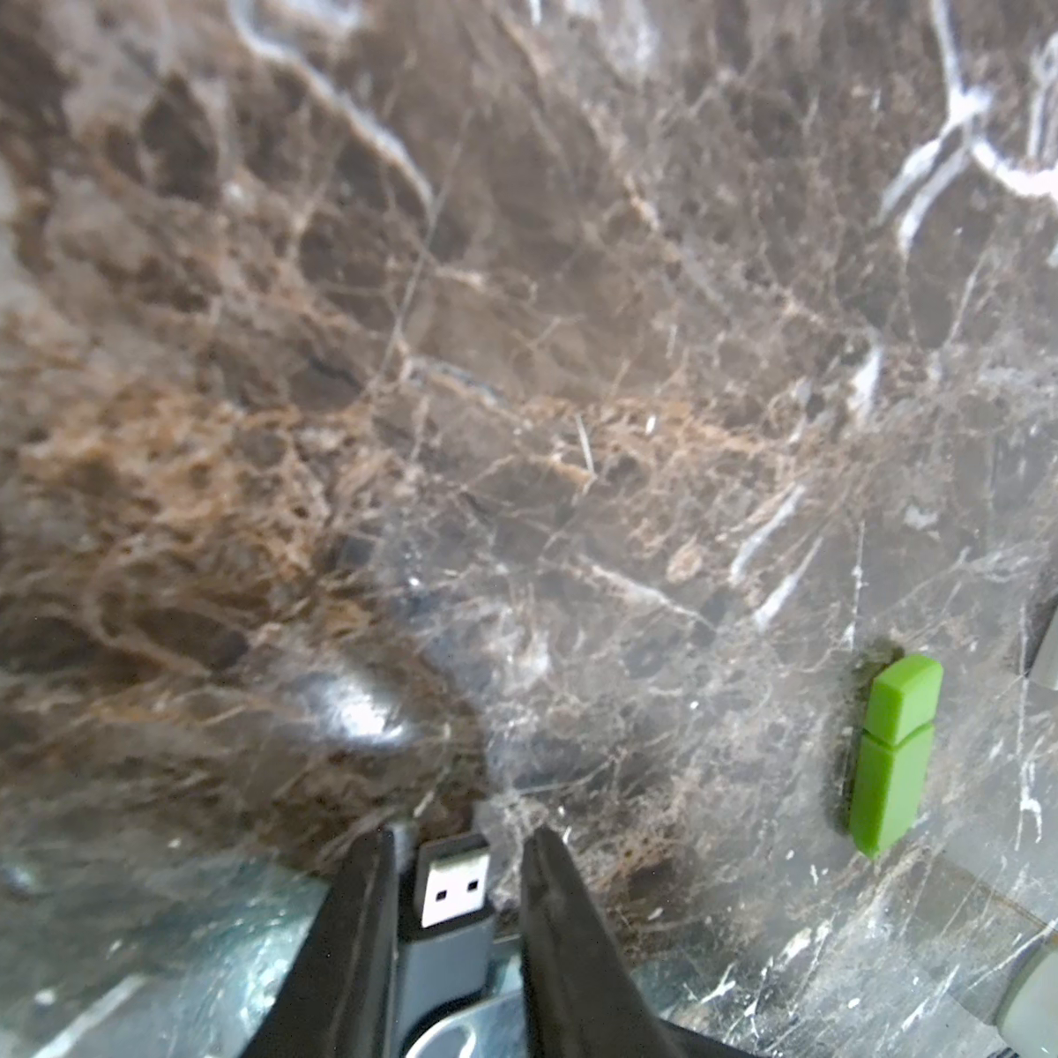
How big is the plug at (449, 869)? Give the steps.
Actual size ≈ 1.4 cm
Opposite edges: (443, 840), (459, 917)
Apparent size = √((459 − 443)² + (917 − 840)²) = 79 px
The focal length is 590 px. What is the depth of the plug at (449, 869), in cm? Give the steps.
Depth = focal length × actual size / apparent size = 590 × 1.4 / 79 = 10.5 cm
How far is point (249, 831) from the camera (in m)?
0.085
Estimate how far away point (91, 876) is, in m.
0.076
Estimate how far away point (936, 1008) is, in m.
0.284
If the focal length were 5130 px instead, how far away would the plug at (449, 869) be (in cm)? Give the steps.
Depth = focal length × actual size / apparent size = 5130 × 1.4 / 79 = 90.9 cm
